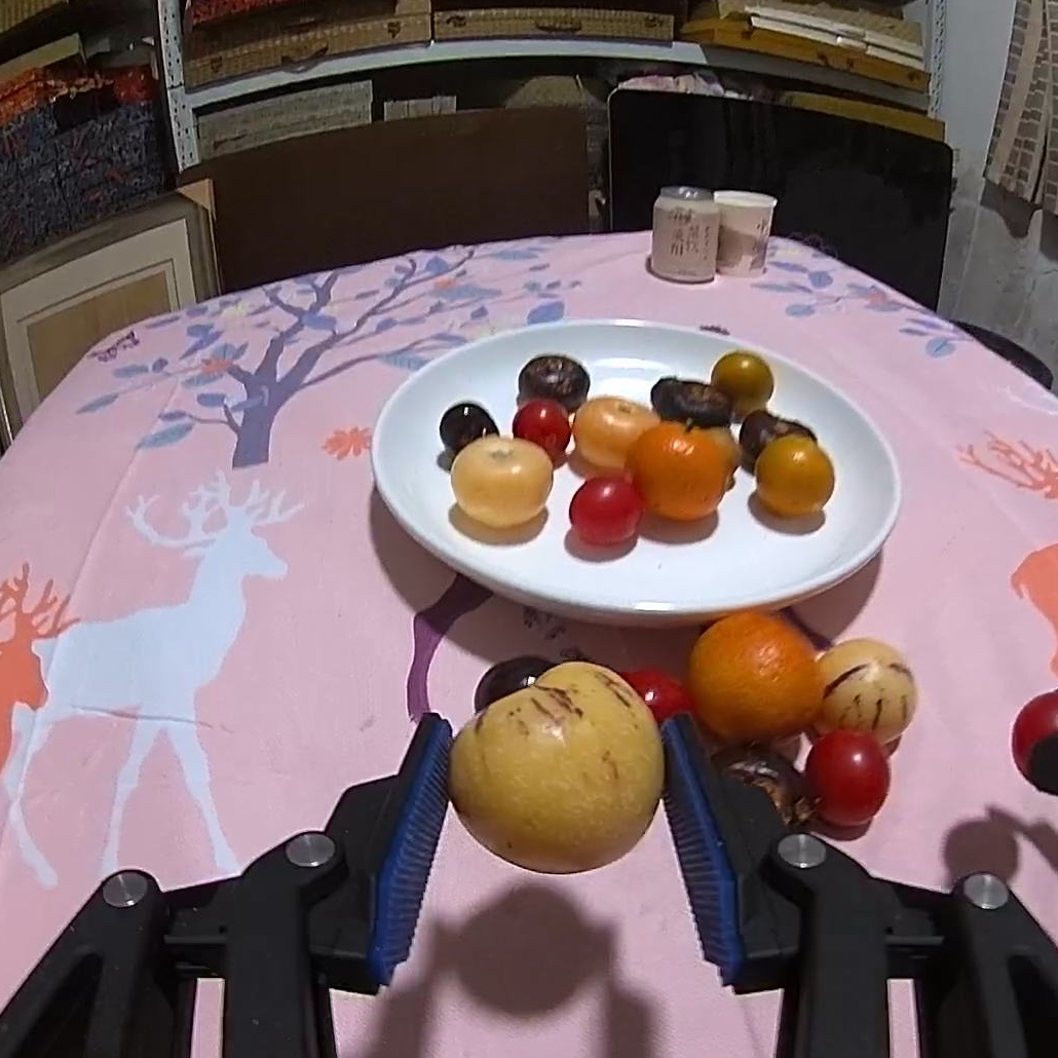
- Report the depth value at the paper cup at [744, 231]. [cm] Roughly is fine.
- 54 centimetres
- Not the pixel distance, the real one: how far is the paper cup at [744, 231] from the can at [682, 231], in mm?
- 73 millimetres
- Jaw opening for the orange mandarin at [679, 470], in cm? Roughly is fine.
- 5 centimetres
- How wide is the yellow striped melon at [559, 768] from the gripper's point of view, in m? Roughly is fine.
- 0.04 metres
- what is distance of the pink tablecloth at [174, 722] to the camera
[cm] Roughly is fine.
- 21 centimetres
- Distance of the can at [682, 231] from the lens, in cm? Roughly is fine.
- 53 centimetres
